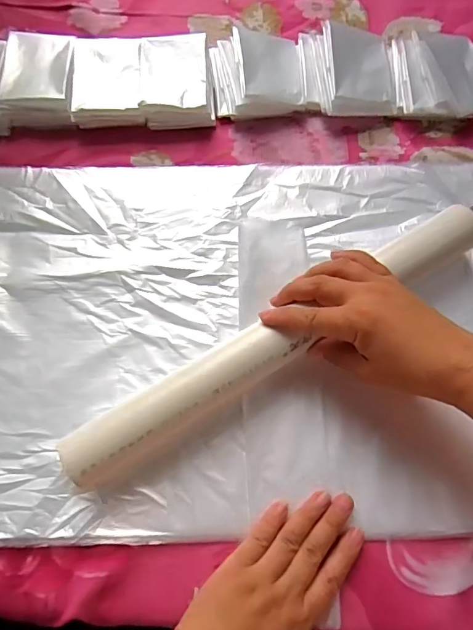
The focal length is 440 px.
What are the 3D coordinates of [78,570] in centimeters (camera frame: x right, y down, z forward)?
(-11.3, 18.3, 31.8)

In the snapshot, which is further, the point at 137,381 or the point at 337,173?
the point at 337,173

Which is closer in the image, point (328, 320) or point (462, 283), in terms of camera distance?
point (328, 320)

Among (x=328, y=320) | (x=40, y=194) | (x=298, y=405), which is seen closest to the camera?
(x=328, y=320)

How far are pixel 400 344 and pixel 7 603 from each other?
1.068 feet

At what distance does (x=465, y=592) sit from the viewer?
12.22 inches

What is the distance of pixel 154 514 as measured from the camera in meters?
0.324

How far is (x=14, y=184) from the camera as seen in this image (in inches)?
15.68

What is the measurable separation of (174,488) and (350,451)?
135mm

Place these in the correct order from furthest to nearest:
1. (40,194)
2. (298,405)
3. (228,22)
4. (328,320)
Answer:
1. (228,22)
2. (40,194)
3. (298,405)
4. (328,320)

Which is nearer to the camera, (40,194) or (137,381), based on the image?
(137,381)

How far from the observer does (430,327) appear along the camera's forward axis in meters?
0.280

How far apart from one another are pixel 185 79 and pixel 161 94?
0.090ft

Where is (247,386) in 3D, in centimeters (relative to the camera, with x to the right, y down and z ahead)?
(0.8, 5.2, 32.2)

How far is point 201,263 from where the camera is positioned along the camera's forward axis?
37.9 centimetres

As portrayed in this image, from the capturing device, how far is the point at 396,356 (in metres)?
0.278

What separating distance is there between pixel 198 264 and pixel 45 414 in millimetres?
171

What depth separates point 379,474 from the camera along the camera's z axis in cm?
33.3

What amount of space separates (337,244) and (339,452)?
0.570 feet

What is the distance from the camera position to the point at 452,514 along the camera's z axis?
32.3cm

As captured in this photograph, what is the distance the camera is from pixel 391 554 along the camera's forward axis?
1.042ft

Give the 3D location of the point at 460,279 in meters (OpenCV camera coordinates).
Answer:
(0.192, -0.030, 0.379)

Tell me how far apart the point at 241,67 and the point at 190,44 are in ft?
0.181
